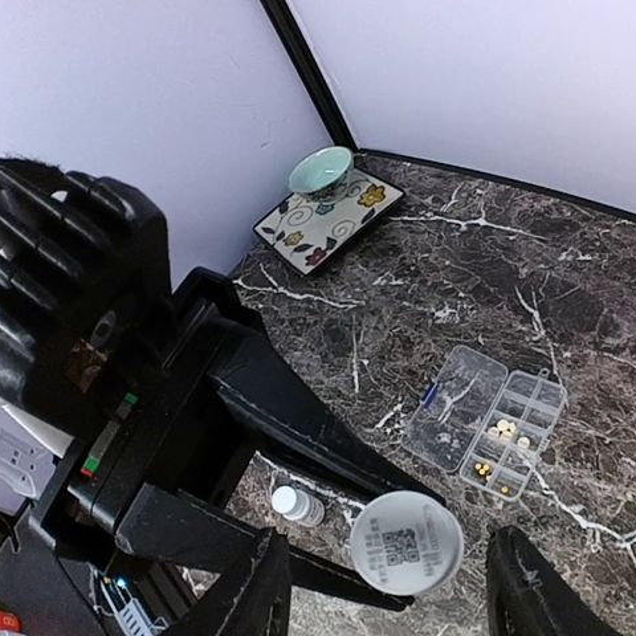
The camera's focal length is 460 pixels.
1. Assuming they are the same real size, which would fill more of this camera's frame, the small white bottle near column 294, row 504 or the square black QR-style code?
the square black QR-style code
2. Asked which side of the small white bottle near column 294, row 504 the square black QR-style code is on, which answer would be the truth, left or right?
right
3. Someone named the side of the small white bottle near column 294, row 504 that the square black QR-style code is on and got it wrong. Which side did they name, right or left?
left
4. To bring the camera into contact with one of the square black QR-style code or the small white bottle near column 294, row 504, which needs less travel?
the square black QR-style code
